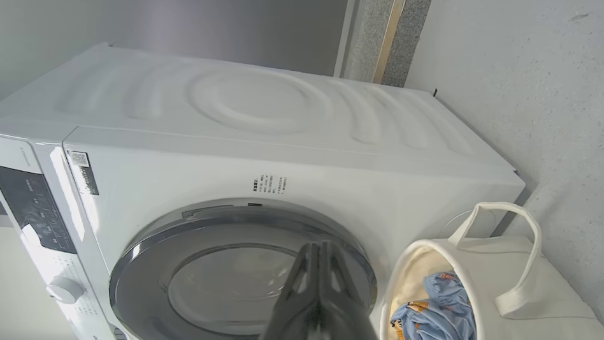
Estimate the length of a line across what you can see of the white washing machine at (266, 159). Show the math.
True span: about 88.1 cm
Endpoints: (42, 277), (402, 88)
Apparent span = sqrt((402 - 42)^2 + (277 - 88)^2) = 407 px
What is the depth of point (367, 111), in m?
0.648
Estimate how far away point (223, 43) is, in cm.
114.0
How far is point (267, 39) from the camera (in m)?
1.154
